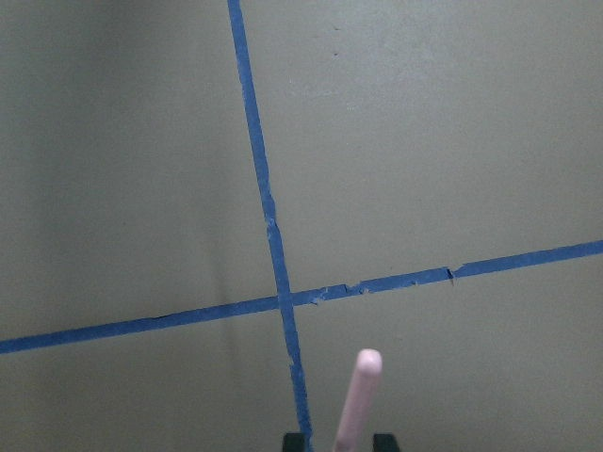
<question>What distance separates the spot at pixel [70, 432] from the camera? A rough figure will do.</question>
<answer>13 in.</answer>
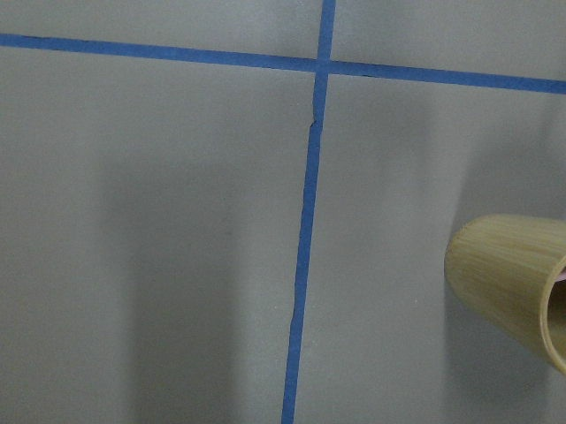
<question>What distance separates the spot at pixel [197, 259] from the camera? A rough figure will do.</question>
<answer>13 in.</answer>
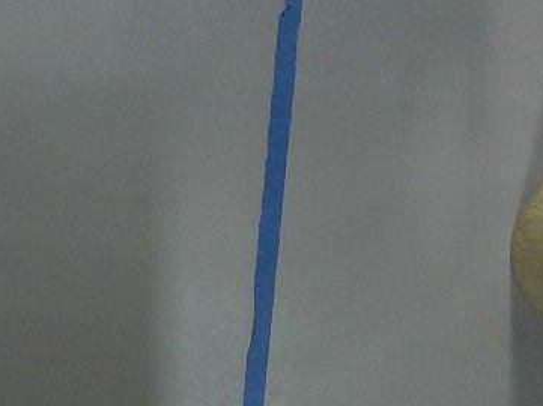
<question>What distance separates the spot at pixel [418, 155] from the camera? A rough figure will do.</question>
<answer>13 in.</answer>
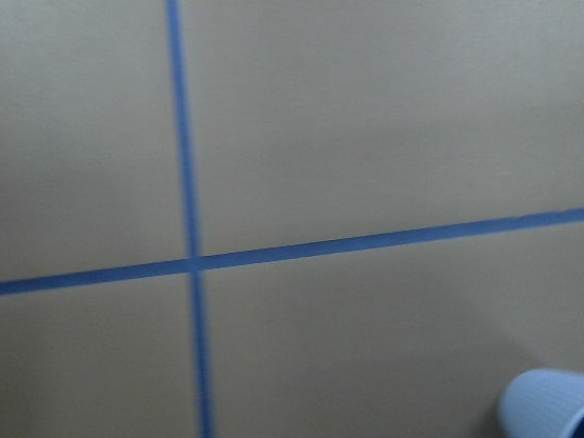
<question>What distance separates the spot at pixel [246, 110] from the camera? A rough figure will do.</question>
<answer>14 in.</answer>
